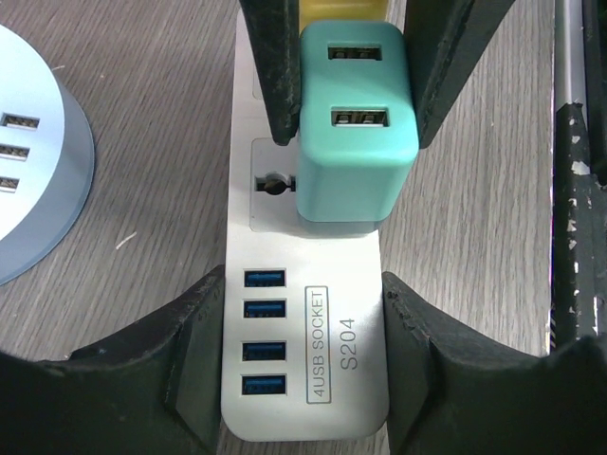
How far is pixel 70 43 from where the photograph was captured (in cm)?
19.8

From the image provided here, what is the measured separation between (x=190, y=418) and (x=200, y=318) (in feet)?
0.077

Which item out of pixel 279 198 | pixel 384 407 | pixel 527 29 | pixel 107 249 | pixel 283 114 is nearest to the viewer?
pixel 283 114

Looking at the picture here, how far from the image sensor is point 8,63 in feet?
0.498

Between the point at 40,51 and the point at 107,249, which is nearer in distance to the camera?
the point at 107,249

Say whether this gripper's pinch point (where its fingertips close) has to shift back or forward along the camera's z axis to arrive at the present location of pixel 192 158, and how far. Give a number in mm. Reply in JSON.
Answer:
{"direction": "forward", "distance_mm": 31}

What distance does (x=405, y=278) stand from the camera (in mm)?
167

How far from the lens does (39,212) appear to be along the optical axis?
143mm

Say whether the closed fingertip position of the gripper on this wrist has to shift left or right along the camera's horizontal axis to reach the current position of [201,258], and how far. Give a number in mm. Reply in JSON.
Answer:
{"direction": "left", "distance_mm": 41}

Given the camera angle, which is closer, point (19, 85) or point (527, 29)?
point (19, 85)

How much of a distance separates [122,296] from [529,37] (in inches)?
9.46

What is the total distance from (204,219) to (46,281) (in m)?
0.064

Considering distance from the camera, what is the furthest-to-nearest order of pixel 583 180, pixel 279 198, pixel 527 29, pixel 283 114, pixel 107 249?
pixel 527 29 → pixel 583 180 → pixel 107 249 → pixel 279 198 → pixel 283 114

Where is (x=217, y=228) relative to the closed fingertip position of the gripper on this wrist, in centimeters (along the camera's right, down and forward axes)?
(-3.5, -1.8, 2.0)

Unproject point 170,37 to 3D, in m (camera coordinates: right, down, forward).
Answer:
(-0.066, -0.094, 0.203)

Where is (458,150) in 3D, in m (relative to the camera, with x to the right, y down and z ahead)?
(0.073, -0.036, 0.191)

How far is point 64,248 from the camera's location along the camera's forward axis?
162mm

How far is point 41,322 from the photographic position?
0.499 ft

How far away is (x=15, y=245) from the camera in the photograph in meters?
0.142

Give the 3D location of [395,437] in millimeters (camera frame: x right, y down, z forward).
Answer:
(26, 60, 115)

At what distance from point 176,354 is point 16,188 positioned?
0.097 metres

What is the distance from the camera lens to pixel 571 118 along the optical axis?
201 mm

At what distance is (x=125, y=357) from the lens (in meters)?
0.070

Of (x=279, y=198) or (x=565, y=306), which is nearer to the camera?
(x=279, y=198)

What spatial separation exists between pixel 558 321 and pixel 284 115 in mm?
147

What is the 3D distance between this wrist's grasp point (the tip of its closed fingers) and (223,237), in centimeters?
4.1

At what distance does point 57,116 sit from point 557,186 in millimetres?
214
